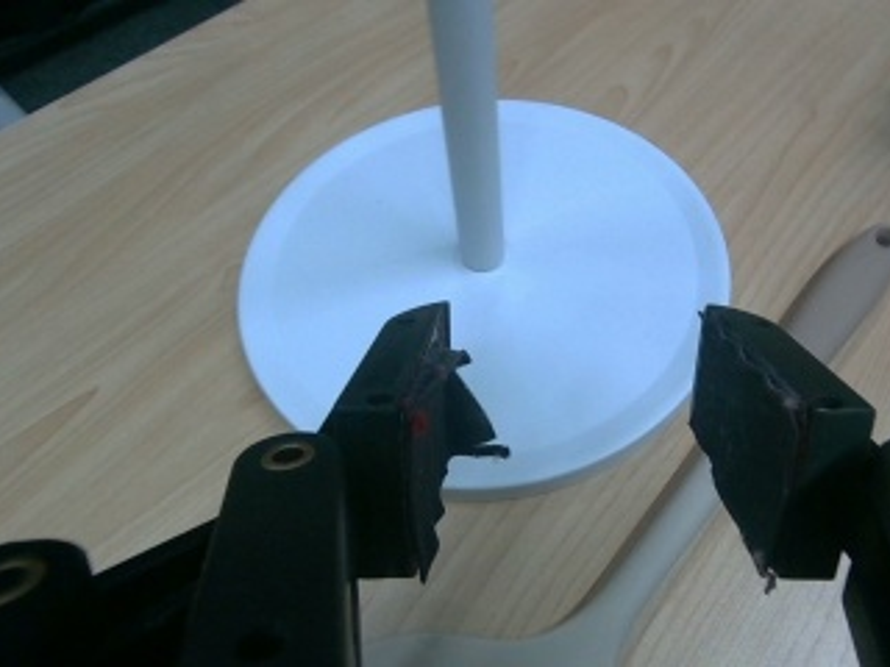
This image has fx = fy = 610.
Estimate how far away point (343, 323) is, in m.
0.247
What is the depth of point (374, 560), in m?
0.079
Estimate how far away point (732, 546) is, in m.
0.206
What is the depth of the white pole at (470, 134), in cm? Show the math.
True size ≈ 1.7 cm
Endpoints: (445, 136), (495, 134)
Apparent size = √((495 - 445)² + (136 - 134)²) = 50 px
Depth = focal length × true size / apparent size = 610 × 1.7 / 50 = 20.7 cm
